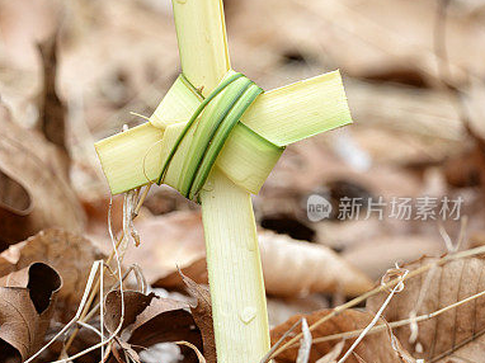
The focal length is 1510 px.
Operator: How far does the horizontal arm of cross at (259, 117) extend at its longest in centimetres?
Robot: 5.5 centimetres
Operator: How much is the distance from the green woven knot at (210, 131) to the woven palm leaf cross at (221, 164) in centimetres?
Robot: 1.1 centimetres
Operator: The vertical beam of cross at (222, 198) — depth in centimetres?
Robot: 33.4 centimetres
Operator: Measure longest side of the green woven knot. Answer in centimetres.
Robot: 2.8 centimetres
